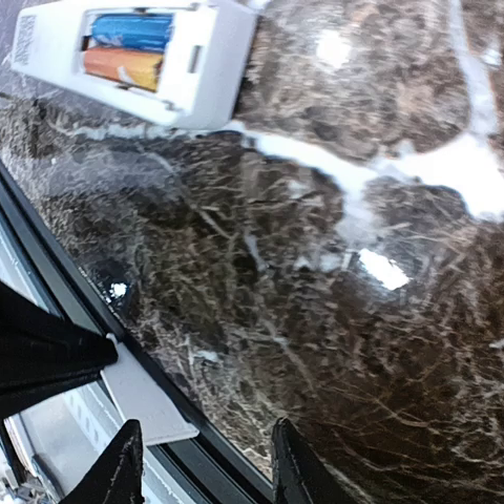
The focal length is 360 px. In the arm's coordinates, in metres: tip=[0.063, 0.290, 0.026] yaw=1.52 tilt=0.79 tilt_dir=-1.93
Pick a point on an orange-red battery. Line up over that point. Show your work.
Orange-red battery: at (137, 68)
Going straight down, the gripper lands at: (249, 404)
Gap right in the picture ≈ -0.024 m
Gap up in the picture ≈ 0.100 m
Picture right, in the arm's axes = (cos(yaw), sin(yaw)) = (cos(1.52), sin(1.52)) = (0.051, 0.999)
Picture up, in the arm's axes = (-sin(yaw), cos(yaw)) = (-0.999, 0.051)
Move = gap right * picture right + gap up * picture up = -0.024 * (0.051, 0.999) + 0.100 * (-0.999, 0.051) = (-0.101, -0.019) m
Goal = tip + move = (0.063, 0.290) + (-0.101, -0.019) = (-0.038, 0.271) m
Distance to move = sqrt((-0.101)^2 + (-0.019)^2) = 0.103 m
Lined up before the move (within 0.02 m)? 0.103 >= 0.02, so no
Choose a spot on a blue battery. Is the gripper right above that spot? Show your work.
Blue battery: at (139, 32)
Going straight down, the gripper lands at: (249, 404)
Gap right in the picture ≈ -0.025 m
Gap up in the picture ≈ 0.111 m
Picture right, in the arm's axes = (cos(yaw), sin(yaw)) = (cos(1.52), sin(1.52)) = (0.051, 0.999)
Picture up, in the arm's axes = (-sin(yaw), cos(yaw)) = (-0.999, 0.051)
Move = gap right * picture right + gap up * picture up = -0.025 * (0.051, 0.999) + 0.111 * (-0.999, 0.051) = (-0.112, -0.019) m
Goal = tip + move = (0.063, 0.290) + (-0.112, -0.019) = (-0.049, 0.271) m
Distance to move = sqrt((-0.112)^2 + (-0.019)^2) = 0.114 m
Lined up (within 0.02 m)? 0.114 >= 0.02, so no
